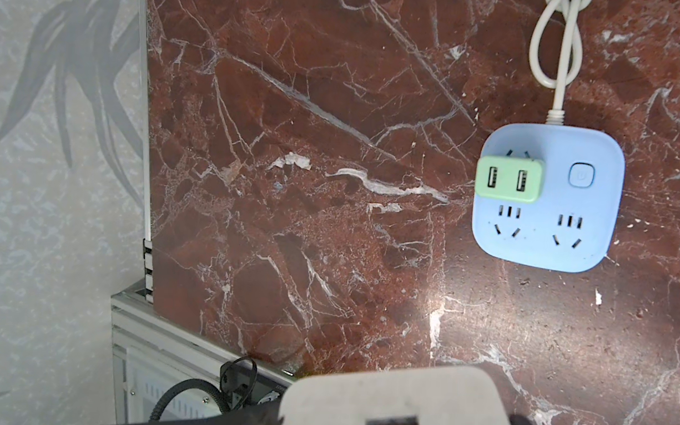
### How far is the spot at pixel column 301, row 302 from me, looking through this camera? Use mm. Answer in JSON.
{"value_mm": 427}

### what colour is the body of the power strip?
The power strip is light blue.

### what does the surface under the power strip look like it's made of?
Reddish-brown marble or similar stone

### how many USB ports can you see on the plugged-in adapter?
Two

### How far into the scene is the counter seen at column 332, row 54, counting from the camera? Use mm. Answer in JSON.
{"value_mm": 361}

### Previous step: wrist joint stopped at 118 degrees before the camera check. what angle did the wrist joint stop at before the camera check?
118 degrees

